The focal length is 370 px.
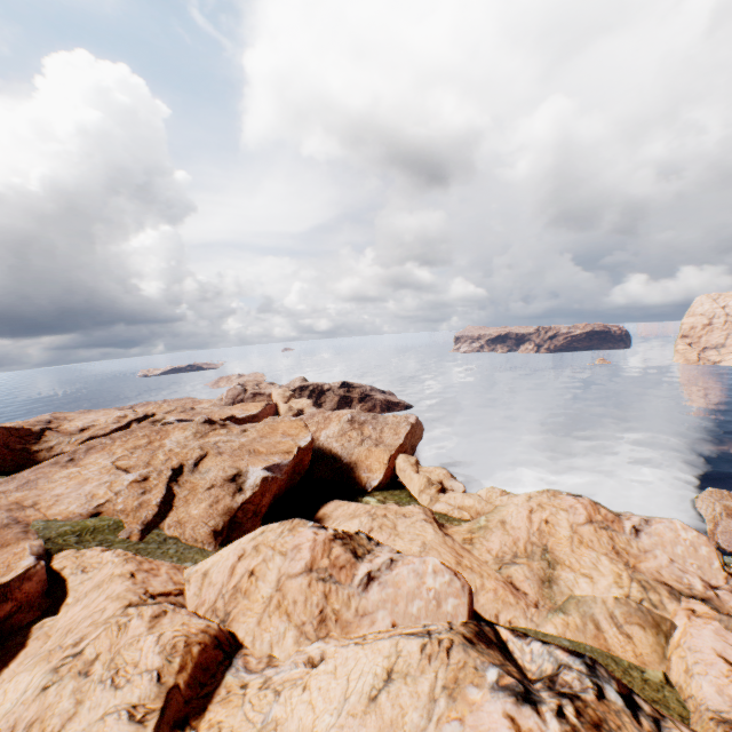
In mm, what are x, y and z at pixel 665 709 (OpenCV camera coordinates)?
(14914, 17138, 18250)

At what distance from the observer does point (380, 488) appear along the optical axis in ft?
186

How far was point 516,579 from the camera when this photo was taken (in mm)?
29078

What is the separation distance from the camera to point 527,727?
10664 mm

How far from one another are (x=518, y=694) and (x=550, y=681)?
7.60 feet

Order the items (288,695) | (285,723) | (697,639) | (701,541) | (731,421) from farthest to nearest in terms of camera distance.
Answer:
(731,421) > (701,541) > (697,639) > (288,695) > (285,723)

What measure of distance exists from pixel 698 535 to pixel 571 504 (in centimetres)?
1004

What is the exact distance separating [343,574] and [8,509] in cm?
3609

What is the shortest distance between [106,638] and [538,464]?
6383 centimetres

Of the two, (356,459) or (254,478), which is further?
(356,459)

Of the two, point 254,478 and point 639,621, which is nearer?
point 639,621

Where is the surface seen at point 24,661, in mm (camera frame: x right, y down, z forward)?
(-17417, 15083, 18672)

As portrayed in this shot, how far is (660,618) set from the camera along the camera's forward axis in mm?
22750

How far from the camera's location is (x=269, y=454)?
49.6m

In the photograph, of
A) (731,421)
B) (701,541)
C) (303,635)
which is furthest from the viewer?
(731,421)

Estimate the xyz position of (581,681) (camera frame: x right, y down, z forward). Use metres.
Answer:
(7.40, 10.81, 12.55)

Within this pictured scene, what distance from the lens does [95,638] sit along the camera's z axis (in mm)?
18328

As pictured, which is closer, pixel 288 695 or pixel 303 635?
pixel 288 695

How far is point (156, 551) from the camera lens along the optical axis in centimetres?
3172

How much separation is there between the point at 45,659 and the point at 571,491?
59.9 meters

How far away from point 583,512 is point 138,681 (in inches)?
1355

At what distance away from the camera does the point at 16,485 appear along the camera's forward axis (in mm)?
41438

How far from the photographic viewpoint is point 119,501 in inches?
1506
